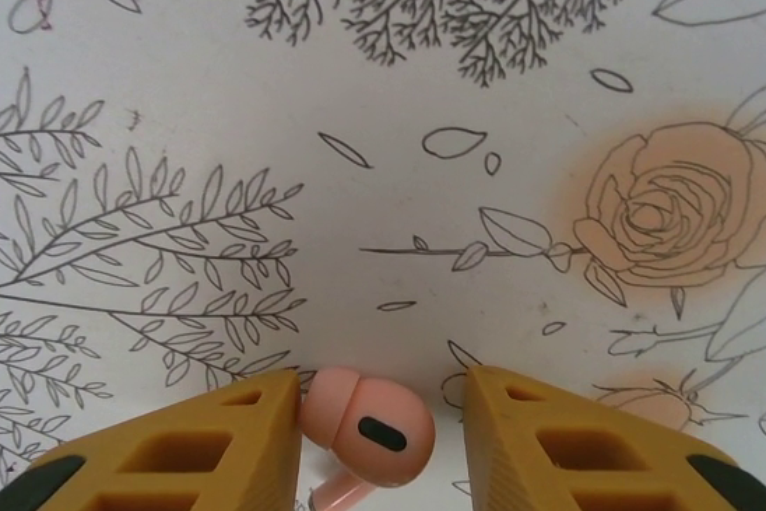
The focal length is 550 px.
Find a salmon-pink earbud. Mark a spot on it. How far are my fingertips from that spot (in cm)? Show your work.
Where the fingertips would meet: at (383, 397), depth: about 9.4 cm
Salmon-pink earbud: at (373, 422), depth: about 8.4 cm
Forward = object depth - fingertip depth = 8.4 - 9.4 = -1.0 cm
Right of the fingertips: about -0.2 cm
Down from the fingertips: about 0.0 cm
Straight-line distance = sqrt(forward^2 + right^2 + down^2) = sqrt((-1.0)^2 + (-0.2)^2 + 0.0^2) = 1.0 cm
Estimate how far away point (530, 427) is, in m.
0.071
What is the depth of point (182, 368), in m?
0.095
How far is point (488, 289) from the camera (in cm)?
8.6
